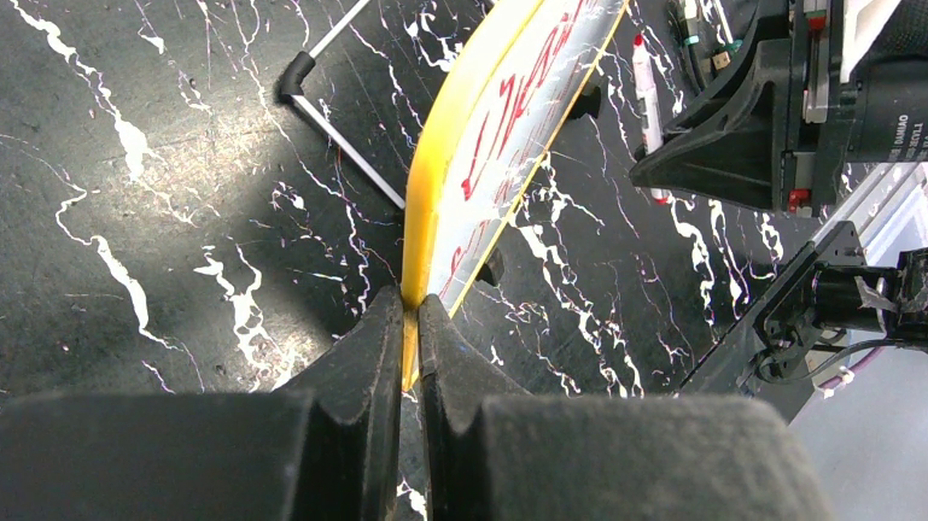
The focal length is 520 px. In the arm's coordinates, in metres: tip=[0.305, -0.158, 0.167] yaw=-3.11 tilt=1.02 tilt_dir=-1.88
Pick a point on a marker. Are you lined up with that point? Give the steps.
Marker: at (655, 129)
Where the gripper would land if it went straight down: (280, 282)
Offset right in the picture ≈ 0.191 m
Offset up in the picture ≈ 0.089 m
Picture right, in the arm's axes = (cos(yaw), sin(yaw)) = (cos(-3.11), sin(-3.11)) = (-1.000, -0.032)
Picture up, in the arm's axes = (-sin(yaw), cos(yaw)) = (0.032, -1.000)
Move = offset right × picture right + offset up × picture up = 0.191 × (-1.000, -0.032) + 0.089 × (0.032, -1.000) = (-0.188, -0.095) m
Target = tip + move = (0.305, -0.158) + (-0.188, -0.095) = (0.117, -0.253) m
Length of the move = √((-0.188)² + (-0.095)²) = 0.211 m
Lined up (within 0.02 m)? 0.211 ≥ 0.02, so no
